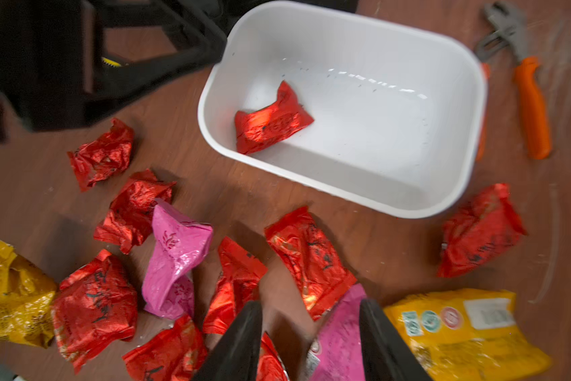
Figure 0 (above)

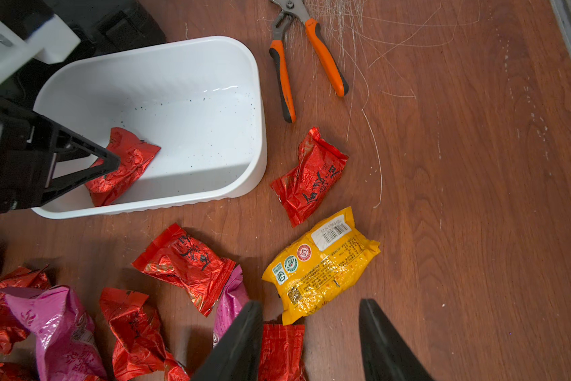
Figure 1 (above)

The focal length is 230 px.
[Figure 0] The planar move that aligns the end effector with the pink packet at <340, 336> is 0.02m to the right and 0.11m down.
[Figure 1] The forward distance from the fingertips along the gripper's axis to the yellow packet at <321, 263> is 0.10m.
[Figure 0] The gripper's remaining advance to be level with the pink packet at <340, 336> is 0.06m.
